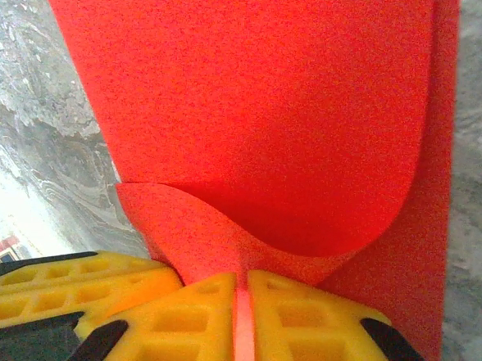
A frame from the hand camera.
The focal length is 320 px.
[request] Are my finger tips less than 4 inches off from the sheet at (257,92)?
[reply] Yes
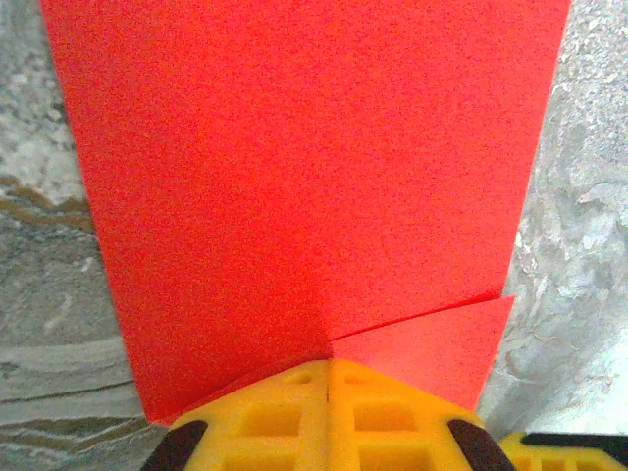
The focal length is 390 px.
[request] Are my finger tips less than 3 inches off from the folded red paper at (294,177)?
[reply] Yes
